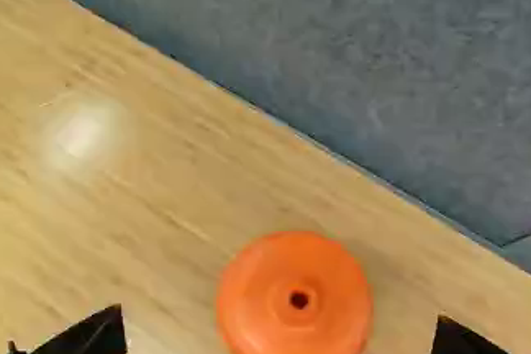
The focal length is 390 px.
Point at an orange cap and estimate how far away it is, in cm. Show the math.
Location: (292, 290)
Edges: (218, 309), (371, 309)
Size in pixels = 371 - 218 = 153 px
Physical size ≈ 6.7 cm
Depth = focal length * physical size / size in pixels = 390 * 6.7 / 153 = 17.1 cm
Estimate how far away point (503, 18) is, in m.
0.224
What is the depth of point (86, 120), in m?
0.418
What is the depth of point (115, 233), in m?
0.386
